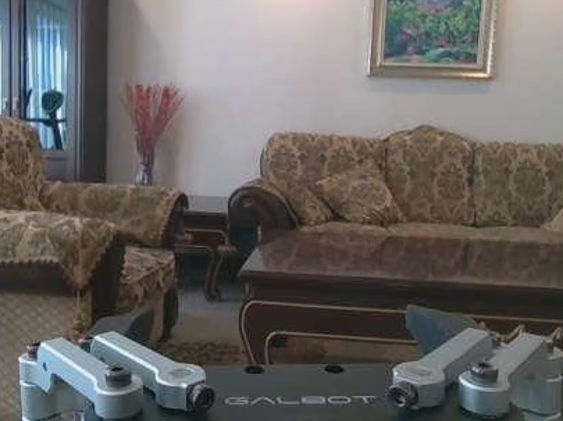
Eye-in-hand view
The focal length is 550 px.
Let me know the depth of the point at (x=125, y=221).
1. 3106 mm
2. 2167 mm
2
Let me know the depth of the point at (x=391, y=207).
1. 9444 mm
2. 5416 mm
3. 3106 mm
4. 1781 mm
3
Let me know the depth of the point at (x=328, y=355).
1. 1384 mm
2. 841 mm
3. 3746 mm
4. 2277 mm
4
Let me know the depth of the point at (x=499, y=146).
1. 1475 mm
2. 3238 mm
2
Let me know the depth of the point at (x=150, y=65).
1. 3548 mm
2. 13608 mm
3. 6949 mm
1
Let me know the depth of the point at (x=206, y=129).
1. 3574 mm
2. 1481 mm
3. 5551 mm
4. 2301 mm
1
